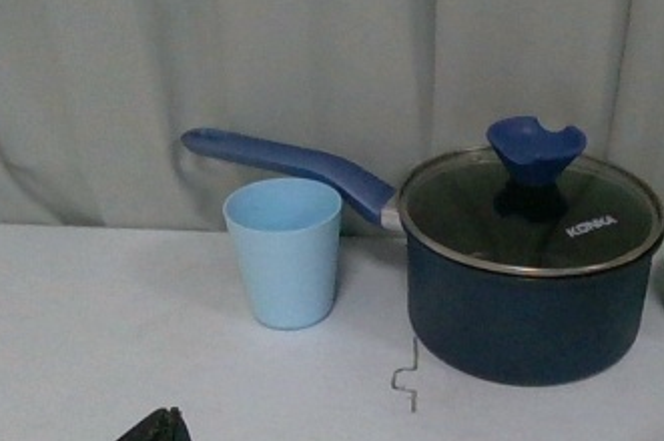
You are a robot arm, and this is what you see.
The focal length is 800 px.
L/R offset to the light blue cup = left by 3.8 inches
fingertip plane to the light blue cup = 14.2 inches
